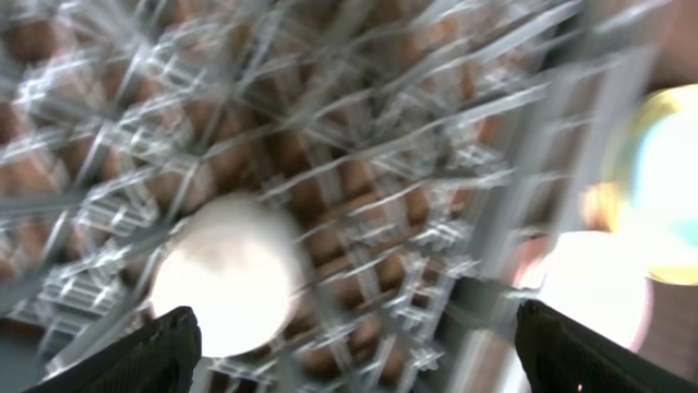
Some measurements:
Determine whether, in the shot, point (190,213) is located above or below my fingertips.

above

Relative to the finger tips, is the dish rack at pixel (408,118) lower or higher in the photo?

higher

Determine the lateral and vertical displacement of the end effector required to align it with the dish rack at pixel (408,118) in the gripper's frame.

43 mm to the right and 7 mm up

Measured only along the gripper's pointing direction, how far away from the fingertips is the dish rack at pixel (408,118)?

~197 mm

